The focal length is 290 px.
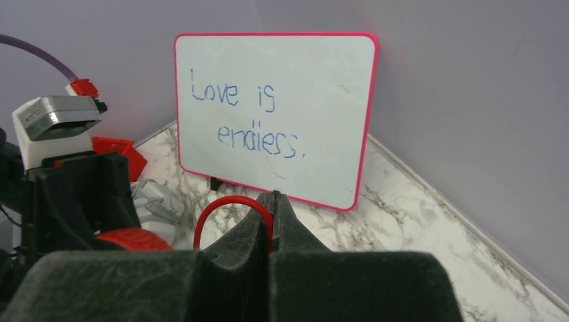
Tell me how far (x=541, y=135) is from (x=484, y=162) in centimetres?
9.6

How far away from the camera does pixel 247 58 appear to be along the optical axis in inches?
21.25

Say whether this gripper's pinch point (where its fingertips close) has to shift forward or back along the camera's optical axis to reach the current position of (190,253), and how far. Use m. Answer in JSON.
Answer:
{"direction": "back", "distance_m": 0.115}

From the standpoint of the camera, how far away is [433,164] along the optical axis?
506mm

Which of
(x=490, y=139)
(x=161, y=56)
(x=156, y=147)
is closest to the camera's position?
(x=490, y=139)

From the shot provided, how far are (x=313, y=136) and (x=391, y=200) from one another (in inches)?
7.60

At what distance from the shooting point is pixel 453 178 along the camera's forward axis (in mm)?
478

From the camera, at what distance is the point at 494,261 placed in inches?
17.85

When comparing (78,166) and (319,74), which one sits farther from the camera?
(319,74)

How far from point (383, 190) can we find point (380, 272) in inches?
22.15

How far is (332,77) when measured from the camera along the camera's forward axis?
47.8cm

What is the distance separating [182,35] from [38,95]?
1.193 ft

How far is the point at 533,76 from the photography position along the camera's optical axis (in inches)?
10.94

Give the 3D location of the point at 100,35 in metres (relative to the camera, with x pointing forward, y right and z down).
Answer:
(0.637, -0.410, -0.281)

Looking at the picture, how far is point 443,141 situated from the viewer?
44.7 cm

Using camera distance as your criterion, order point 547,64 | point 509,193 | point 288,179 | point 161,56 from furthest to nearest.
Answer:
point 161,56 → point 288,179 → point 509,193 → point 547,64

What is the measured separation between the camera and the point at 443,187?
1.711ft

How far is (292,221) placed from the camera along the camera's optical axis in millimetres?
103

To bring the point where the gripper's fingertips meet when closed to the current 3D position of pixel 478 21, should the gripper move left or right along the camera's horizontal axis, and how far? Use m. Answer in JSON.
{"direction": "right", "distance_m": 0.201}

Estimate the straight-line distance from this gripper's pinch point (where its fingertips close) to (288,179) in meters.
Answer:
0.412

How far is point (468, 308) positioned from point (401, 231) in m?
0.145

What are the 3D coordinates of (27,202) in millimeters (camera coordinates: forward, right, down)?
(243, -218, 33)

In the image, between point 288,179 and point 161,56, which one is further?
point 161,56

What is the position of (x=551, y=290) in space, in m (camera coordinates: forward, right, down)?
(0.419, 0.385, 0.185)

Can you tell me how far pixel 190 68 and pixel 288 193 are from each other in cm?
32.9

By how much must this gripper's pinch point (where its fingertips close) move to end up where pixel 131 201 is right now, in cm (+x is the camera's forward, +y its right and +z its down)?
(15.3, -15.7, 2.2)

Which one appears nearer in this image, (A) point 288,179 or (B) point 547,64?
(B) point 547,64
